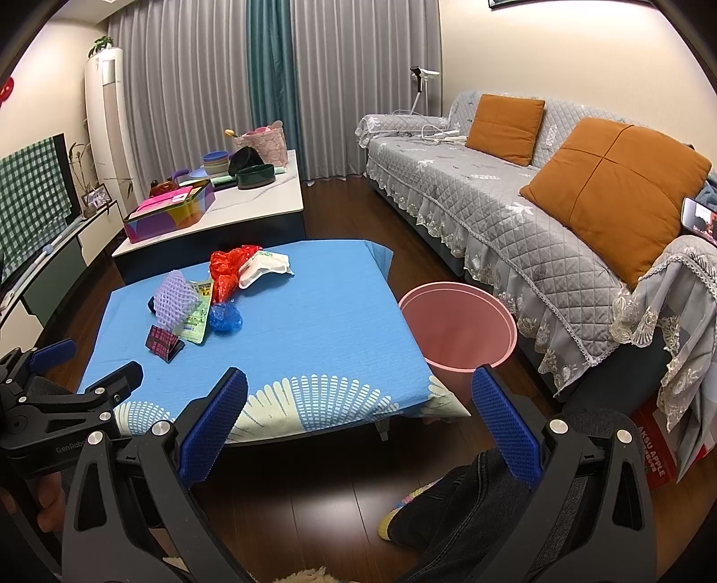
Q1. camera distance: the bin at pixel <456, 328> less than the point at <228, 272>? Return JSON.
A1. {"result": false}

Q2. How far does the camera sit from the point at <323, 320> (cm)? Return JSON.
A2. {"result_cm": 47.9}

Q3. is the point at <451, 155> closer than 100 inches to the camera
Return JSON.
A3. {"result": true}

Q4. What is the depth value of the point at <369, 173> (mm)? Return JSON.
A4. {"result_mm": 1810}

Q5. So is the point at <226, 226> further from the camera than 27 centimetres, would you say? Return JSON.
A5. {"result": true}

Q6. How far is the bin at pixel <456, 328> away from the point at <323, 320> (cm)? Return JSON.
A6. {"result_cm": 35.0}

